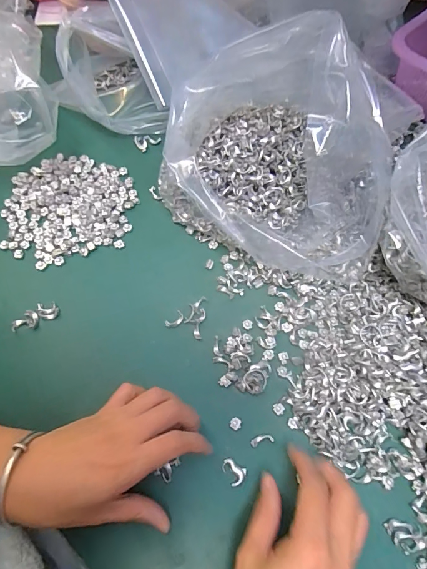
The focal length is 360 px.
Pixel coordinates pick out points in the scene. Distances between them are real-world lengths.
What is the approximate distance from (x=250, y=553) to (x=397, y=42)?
0.526 meters

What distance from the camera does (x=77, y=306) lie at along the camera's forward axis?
1.157 feet

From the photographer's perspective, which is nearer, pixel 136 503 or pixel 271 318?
pixel 136 503

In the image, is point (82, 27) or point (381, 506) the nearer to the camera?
point (381, 506)

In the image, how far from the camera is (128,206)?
40.2cm

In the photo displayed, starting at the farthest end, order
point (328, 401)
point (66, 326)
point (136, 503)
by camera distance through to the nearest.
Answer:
1. point (66, 326)
2. point (328, 401)
3. point (136, 503)

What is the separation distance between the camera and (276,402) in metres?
0.319

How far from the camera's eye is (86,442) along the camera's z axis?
25.4 centimetres

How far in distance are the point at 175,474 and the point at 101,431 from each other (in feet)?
0.253

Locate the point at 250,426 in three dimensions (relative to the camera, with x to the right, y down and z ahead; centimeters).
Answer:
(3.1, 12.0, 31.1)

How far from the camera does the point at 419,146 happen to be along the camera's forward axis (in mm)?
286

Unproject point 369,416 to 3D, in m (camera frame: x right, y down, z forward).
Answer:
(0.131, 0.110, 0.310)

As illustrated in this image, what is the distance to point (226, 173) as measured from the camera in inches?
14.39

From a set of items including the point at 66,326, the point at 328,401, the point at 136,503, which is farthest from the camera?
the point at 66,326

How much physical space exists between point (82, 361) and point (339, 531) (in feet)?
0.789

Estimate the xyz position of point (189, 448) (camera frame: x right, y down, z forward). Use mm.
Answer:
(-17, 116, 263)

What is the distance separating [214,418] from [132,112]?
1.184 feet

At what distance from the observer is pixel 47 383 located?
329 mm

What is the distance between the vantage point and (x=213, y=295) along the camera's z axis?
360mm

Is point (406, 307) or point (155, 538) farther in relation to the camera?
point (406, 307)

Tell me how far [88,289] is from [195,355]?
0.125m

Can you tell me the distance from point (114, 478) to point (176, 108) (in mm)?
296

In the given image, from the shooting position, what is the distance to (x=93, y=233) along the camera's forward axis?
0.381m
